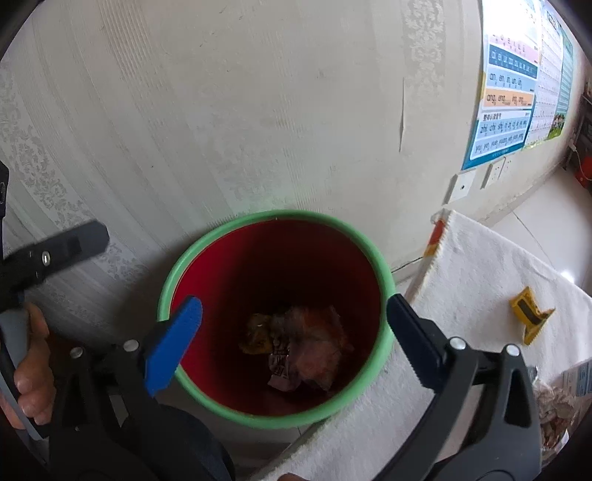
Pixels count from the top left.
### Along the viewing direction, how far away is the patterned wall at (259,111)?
roughly 8.1 in

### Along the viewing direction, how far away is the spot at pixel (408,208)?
roughly 16.1 in

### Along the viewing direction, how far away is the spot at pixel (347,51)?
roughly 7.0 in

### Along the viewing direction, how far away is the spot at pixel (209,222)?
roughly 11.5 in

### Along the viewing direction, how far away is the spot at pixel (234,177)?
roughly 10.0 in

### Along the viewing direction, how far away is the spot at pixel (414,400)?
roughly 5.5 in

